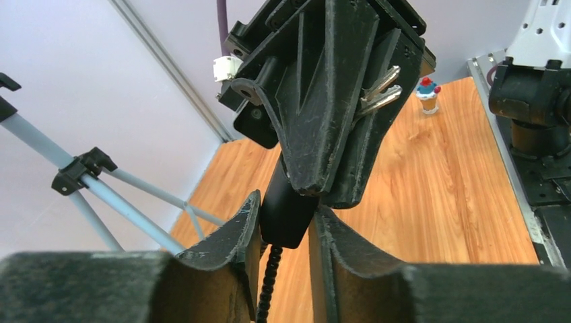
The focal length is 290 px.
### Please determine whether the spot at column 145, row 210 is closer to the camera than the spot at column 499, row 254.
Nope.

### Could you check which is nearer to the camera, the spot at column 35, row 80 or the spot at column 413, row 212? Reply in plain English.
Looks like the spot at column 413, row 212.

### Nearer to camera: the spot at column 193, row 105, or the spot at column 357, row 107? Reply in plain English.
It looks like the spot at column 357, row 107 is nearer.

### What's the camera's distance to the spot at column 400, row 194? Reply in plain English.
48.5 centimeters.

